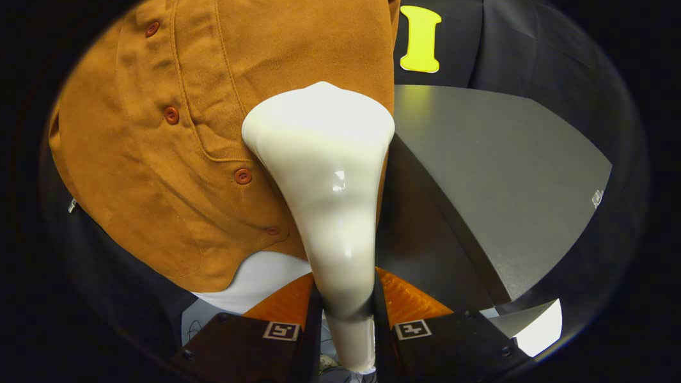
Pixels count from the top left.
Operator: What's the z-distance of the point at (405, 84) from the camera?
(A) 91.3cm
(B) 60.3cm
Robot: B
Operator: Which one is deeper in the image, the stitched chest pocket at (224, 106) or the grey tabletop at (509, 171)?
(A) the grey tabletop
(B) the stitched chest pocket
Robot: A
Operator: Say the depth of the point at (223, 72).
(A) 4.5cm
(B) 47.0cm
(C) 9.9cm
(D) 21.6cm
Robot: C
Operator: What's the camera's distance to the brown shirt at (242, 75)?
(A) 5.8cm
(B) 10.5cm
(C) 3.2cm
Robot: B
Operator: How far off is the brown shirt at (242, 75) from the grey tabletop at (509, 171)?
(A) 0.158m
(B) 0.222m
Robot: B
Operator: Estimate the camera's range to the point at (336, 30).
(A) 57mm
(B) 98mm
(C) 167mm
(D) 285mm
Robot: B
